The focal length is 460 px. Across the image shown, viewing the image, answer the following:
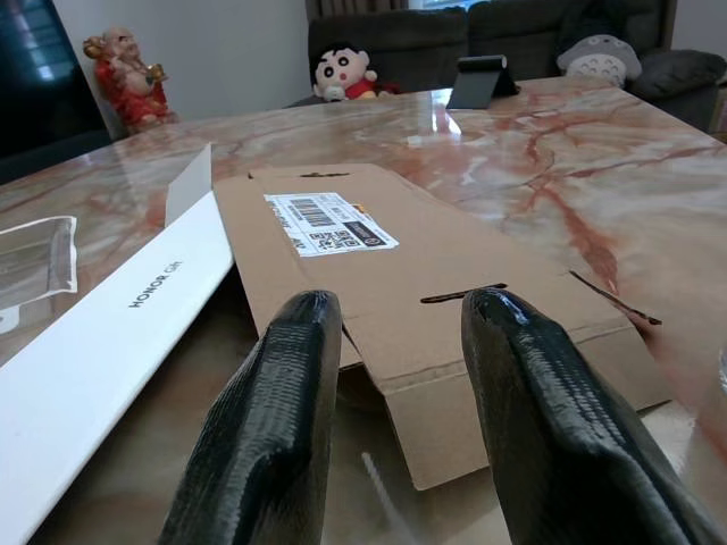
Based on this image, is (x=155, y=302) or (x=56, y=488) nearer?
(x=56, y=488)

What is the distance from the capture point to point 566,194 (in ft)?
1.079

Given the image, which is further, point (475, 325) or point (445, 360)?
point (445, 360)

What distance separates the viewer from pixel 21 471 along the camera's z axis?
0.421 feet

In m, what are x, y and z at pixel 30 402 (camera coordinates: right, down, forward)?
(-0.110, 0.044, 0.151)

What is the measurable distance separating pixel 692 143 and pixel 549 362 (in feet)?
1.412

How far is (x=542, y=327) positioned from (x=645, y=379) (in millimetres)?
116

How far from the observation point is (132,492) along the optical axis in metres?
0.158

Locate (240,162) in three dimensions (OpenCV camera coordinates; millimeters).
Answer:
(-150, -129, 559)

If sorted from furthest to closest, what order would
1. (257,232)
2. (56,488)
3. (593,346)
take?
(257,232) > (593,346) > (56,488)

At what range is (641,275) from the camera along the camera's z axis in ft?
0.746

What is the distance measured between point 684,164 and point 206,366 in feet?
1.215

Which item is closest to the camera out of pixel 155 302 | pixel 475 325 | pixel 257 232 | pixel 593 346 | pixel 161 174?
pixel 475 325

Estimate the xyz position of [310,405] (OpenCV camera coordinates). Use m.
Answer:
(-0.007, 0.018, 0.061)

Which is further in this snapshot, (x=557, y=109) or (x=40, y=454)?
(x=557, y=109)

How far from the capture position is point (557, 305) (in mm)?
175

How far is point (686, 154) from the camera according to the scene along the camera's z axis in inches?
14.51

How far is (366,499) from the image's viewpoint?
14.3cm

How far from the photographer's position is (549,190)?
34.0 cm

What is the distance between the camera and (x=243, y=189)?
31.2 cm

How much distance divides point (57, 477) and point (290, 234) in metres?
0.143

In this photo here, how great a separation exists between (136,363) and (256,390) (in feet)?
0.412

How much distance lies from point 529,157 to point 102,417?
385mm
